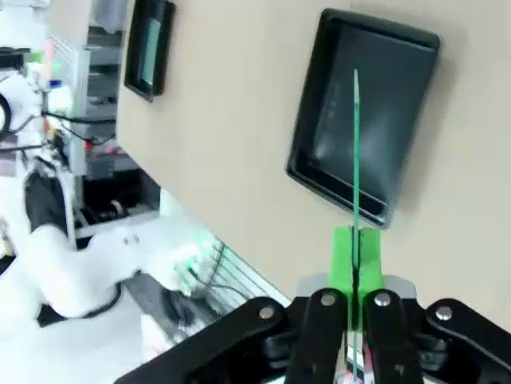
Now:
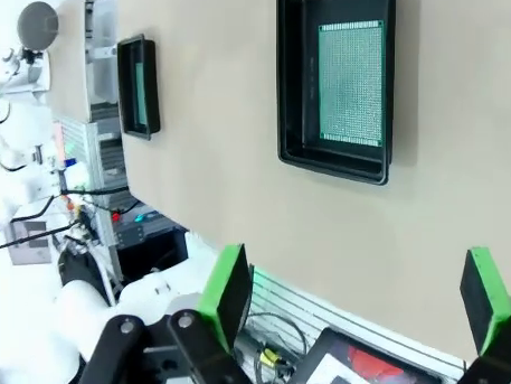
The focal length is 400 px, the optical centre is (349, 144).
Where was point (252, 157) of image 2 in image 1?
[255, 153]
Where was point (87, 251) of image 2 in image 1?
[55, 176]
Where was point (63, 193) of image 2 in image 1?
[43, 114]
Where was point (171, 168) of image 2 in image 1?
[167, 134]
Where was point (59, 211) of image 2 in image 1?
[35, 129]
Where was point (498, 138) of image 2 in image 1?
[495, 215]
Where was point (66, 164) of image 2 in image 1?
[51, 84]
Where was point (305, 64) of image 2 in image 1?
[332, 88]
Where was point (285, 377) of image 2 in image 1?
hidden
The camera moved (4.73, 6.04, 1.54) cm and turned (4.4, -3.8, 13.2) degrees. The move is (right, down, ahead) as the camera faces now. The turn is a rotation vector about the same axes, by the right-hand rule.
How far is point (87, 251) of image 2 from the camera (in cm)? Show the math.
In image 1: (55, 176)
Lens distortion: too large to triangulate
Estimated depth ~ 166.7 cm
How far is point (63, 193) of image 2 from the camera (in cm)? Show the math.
In image 1: (43, 114)
Lens distortion: too large to triangulate
Estimated depth ~ 148.6 cm
